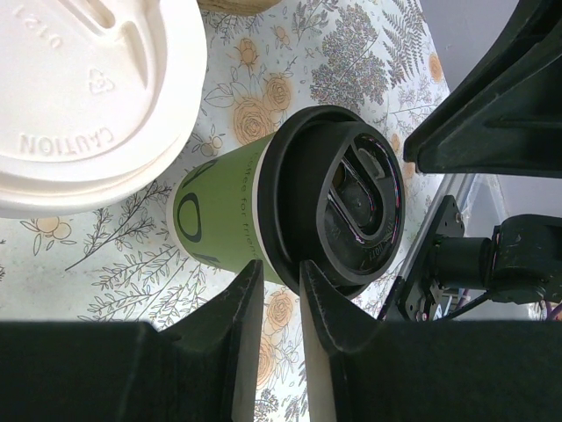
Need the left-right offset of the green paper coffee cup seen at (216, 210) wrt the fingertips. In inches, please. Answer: 1.3 inches left
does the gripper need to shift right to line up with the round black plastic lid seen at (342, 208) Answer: yes
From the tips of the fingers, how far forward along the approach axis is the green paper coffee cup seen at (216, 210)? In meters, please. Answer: approximately 0.035 meters
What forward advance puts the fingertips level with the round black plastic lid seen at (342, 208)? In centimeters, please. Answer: approximately 2.5 centimeters
